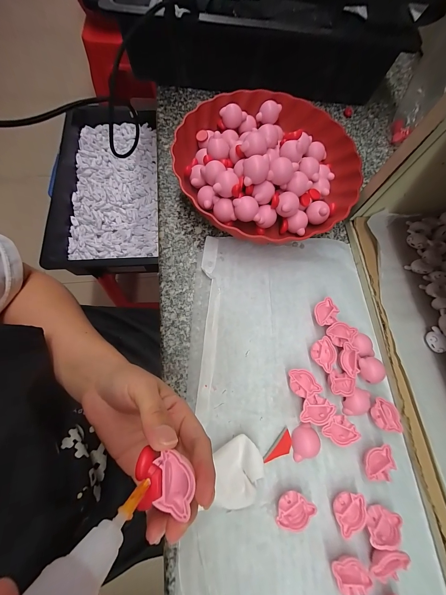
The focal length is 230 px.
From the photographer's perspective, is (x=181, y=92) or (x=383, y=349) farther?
(x=181, y=92)

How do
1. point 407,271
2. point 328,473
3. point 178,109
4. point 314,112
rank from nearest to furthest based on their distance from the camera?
point 328,473
point 407,271
point 314,112
point 178,109

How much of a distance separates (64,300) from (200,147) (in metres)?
0.268

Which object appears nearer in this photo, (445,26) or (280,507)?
(280,507)

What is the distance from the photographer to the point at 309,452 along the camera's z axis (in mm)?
232

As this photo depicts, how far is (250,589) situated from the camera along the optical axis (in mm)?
202

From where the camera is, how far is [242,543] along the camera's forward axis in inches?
8.31

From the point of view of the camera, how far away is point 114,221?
21.66 inches

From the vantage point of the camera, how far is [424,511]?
0.232 meters

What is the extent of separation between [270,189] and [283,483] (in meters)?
0.319

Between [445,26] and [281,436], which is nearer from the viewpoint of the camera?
[281,436]

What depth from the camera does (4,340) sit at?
0.172 meters

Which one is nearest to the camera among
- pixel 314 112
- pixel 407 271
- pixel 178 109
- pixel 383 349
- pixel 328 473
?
pixel 328 473

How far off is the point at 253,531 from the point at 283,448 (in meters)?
0.075

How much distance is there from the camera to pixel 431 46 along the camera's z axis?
12.26 inches

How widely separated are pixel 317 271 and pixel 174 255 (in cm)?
18.6

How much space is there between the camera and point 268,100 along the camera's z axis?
332mm

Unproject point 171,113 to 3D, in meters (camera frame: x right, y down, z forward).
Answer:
(-0.085, -0.304, 0.384)

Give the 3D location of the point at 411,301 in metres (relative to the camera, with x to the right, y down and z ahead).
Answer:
(0.230, 0.005, 0.283)

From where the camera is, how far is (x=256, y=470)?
21.5 centimetres

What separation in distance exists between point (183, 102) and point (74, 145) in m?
0.381

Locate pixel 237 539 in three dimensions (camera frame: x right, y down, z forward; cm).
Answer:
(1.3, 22.0, 21.2)
